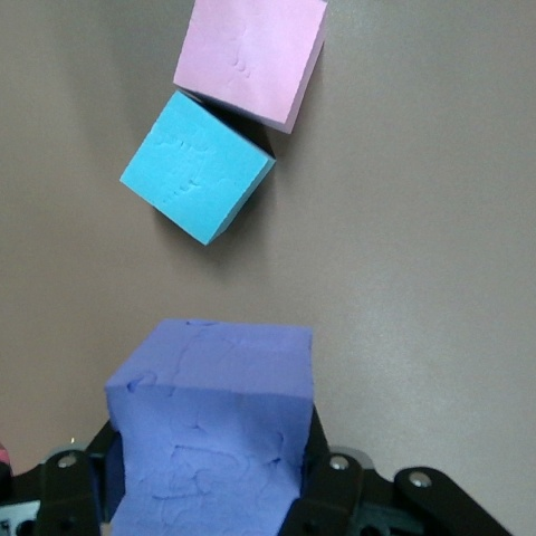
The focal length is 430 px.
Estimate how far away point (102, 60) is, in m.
0.284
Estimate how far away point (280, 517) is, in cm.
12.7
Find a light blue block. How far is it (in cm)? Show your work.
Position in the image: (199, 168)
Edge pixels: (163, 213), (226, 125)
Span in the image = sqrt((226 - 163)**2 + (213 - 125)**2) = 108 px
Physical span ~ 5.8 cm
Depth = focal length * physical span / span in the image = 430 * 5.8 / 108 = 23.1 cm
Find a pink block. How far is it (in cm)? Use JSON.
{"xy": [251, 54], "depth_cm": 21.4}
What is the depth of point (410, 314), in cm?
29.4
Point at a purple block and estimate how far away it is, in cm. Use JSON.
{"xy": [213, 429], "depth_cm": 12.3}
